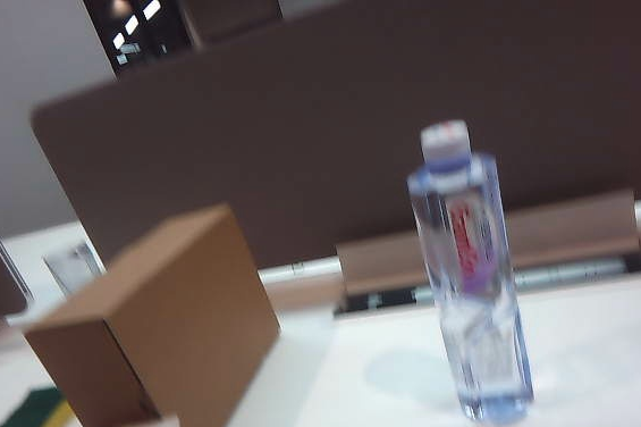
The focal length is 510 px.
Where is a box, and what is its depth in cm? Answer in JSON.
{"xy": [170, 334], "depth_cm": 46.4}
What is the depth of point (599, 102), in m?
0.582
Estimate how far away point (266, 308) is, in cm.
63.3
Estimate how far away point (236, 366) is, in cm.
55.3
